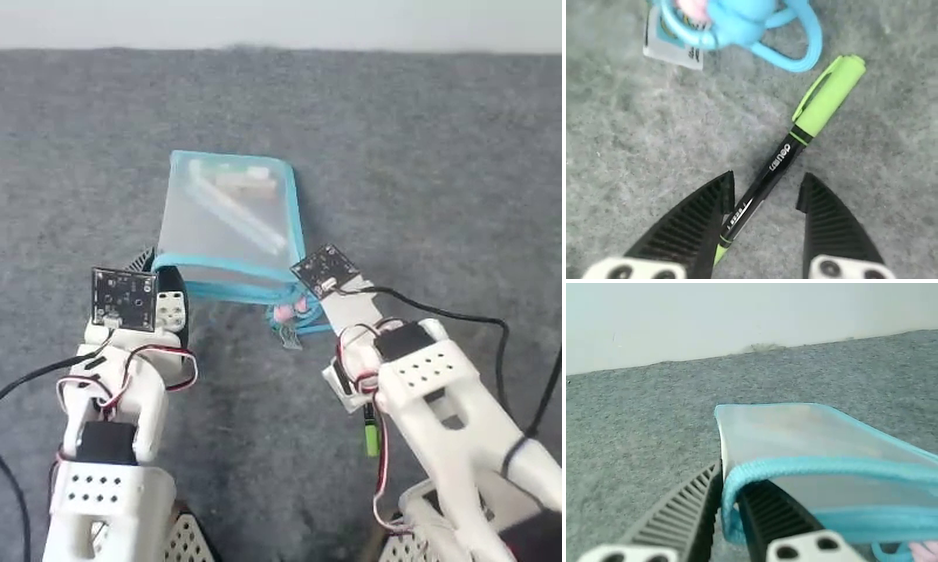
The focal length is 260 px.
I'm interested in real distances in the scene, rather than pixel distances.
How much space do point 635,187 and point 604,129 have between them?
1.33 inches

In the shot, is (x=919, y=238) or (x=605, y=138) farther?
(x=919, y=238)

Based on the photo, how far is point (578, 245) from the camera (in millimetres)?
147

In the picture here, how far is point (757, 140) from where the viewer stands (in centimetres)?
13.5

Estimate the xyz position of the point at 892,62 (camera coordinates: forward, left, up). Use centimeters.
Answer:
(12.8, -6.6, 3.8)

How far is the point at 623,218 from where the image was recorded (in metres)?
0.143

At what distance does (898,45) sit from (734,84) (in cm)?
8.1

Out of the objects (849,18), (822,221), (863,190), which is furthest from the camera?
(863,190)

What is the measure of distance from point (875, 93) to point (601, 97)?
13.4cm

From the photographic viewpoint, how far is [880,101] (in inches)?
5.23

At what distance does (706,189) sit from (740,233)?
4.8 centimetres

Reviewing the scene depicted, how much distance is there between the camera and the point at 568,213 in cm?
14.2

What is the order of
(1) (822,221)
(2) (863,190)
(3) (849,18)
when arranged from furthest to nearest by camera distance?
(2) (863,190) → (3) (849,18) → (1) (822,221)

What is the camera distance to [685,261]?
79 millimetres

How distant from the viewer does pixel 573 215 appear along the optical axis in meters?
0.142

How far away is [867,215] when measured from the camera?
0.147 meters

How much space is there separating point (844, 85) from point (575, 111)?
13.0cm

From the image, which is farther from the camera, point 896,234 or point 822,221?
point 896,234

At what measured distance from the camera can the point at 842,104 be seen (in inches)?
5.21

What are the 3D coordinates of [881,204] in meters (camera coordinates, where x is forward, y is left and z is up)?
(0.146, -0.069, -0.036)

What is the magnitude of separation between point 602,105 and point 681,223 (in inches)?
2.94

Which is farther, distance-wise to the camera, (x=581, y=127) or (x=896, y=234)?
(x=896, y=234)

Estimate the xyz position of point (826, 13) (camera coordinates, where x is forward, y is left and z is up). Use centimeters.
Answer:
(12.1, -3.2, 5.8)
